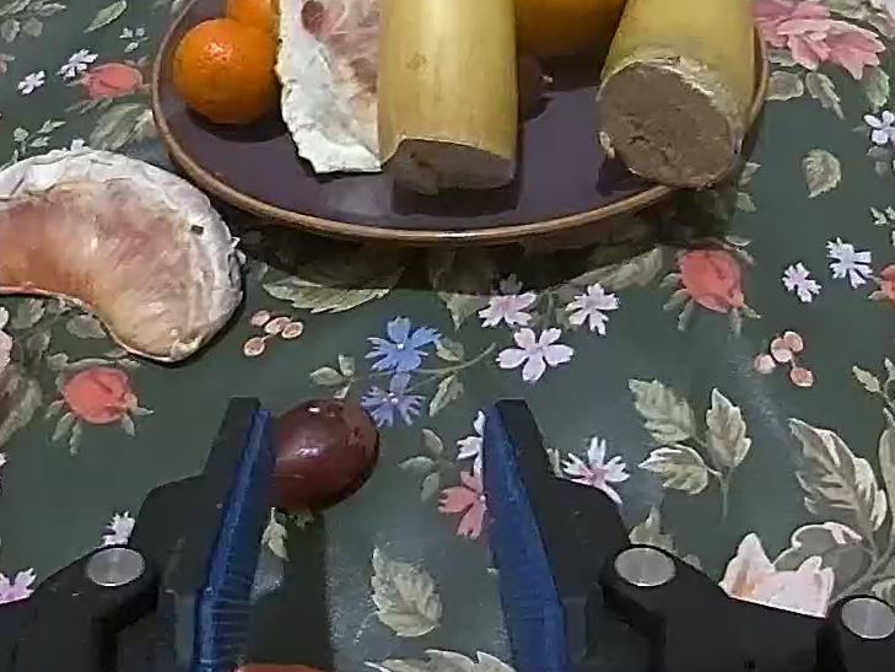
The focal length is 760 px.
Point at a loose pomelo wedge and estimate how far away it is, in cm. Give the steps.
Location: (112, 251)
Edge pixels: (68, 303), (135, 160)
Size in pixels = √((135 - 68)² + (303 - 160)²) = 158 px
True size ≈ 4.2 cm
Distance from the camera = focal length × true size / size in pixels = 760 × 4.2 / 158 = 20.2 cm
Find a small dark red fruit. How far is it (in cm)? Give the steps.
Location: (321, 453)
Edge pixels: (324, 398), (324, 507)
Size in pixels = 507 - 398 = 109 px
True size ≈ 2.3 cm
Distance from the camera = focal length × true size / size in pixels = 760 × 2.3 / 109 = 16.0 cm
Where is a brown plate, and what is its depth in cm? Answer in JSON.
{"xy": [456, 232], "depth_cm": 16.9}
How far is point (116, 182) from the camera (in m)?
0.197
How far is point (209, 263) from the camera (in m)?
0.185
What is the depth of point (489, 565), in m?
0.137
